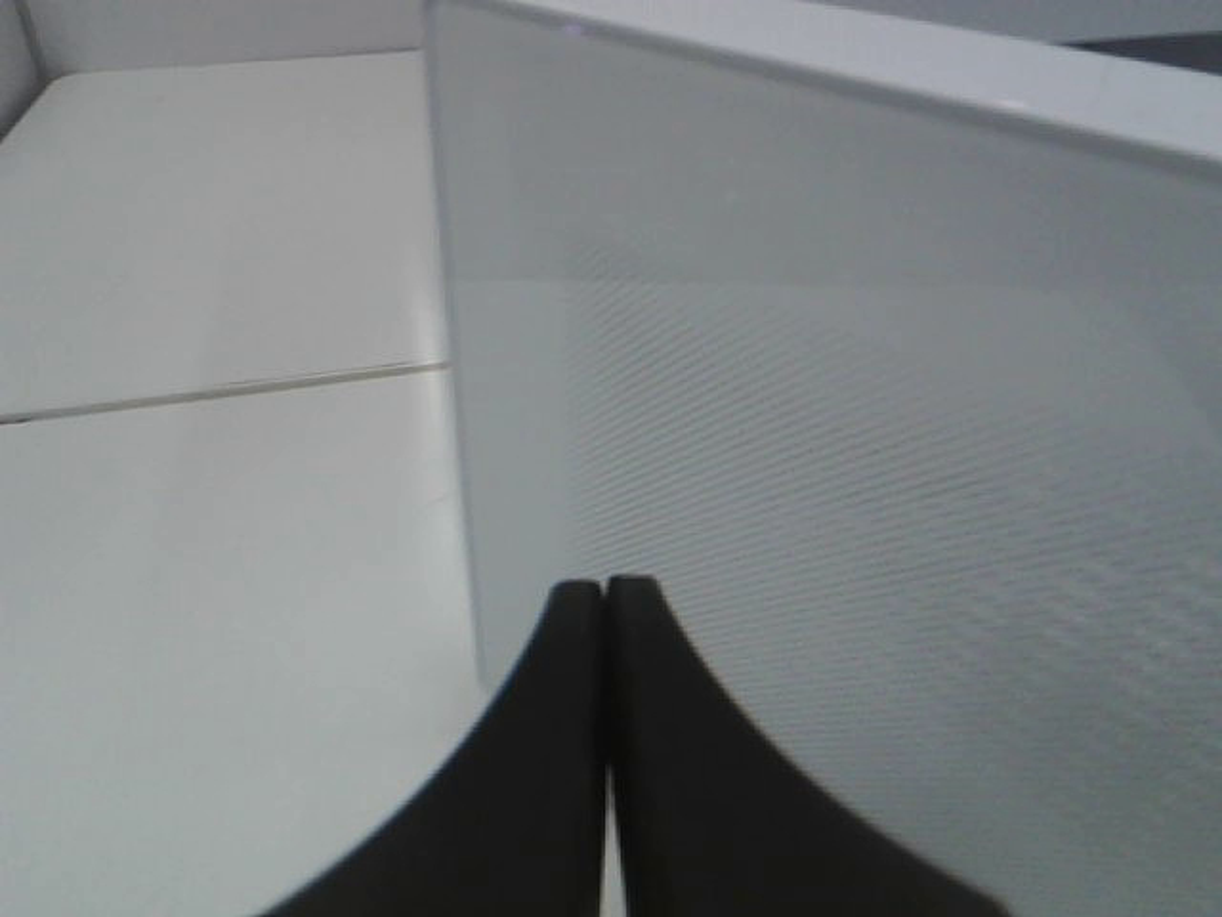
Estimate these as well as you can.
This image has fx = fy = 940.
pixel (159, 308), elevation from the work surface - 0 centimeters
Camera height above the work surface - 31 centimeters
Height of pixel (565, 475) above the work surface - 14 centimeters
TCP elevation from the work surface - 21 centimeters
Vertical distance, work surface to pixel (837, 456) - 19 centimeters
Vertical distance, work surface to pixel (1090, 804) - 14 centimeters
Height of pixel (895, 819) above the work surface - 10 centimeters
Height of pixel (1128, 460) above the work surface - 21 centimeters
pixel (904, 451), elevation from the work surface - 19 centimeters
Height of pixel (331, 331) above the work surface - 0 centimeters
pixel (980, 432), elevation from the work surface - 20 centimeters
